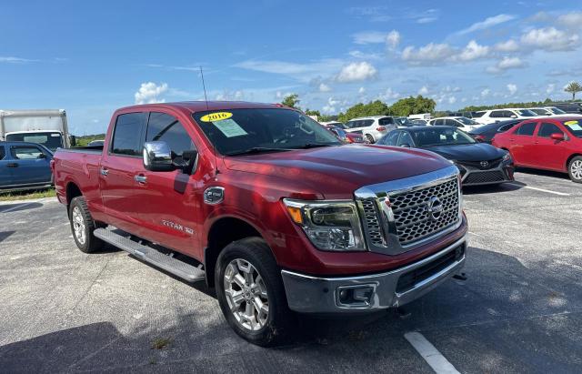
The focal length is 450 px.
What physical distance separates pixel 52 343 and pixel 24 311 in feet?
3.16

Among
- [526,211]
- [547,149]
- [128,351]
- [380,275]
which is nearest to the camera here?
[380,275]

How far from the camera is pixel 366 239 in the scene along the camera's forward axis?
118 inches

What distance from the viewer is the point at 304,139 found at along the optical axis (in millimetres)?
4531

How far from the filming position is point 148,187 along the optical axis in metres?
4.48

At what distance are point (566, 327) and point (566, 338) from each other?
0.22 meters

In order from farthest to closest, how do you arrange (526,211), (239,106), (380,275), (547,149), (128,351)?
(547,149) > (526,211) > (239,106) > (128,351) > (380,275)

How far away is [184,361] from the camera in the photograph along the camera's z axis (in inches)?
132

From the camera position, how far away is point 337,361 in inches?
128

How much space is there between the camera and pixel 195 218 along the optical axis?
12.8 feet

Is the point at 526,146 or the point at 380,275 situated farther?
the point at 526,146

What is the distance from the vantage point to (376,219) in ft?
9.90

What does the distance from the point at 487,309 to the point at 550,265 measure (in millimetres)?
1536

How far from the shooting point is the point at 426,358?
10.6 ft

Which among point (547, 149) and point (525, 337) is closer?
point (525, 337)

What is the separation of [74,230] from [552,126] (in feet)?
36.5

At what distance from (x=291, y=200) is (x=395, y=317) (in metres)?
1.60

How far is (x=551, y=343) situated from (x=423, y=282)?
42.5 inches

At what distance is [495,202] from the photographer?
854 centimetres

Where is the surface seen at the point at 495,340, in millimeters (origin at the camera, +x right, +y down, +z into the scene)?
(1535, 1155, 3414)

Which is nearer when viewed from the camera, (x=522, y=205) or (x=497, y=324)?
(x=497, y=324)

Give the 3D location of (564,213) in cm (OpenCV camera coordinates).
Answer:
(446, 43, 741)

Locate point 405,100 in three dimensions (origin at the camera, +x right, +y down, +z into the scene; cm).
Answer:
(1625, -1230, 6469)
